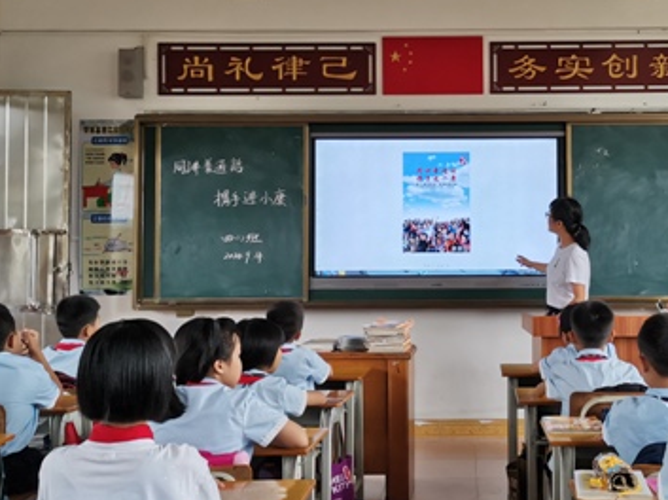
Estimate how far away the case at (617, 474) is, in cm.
211.1
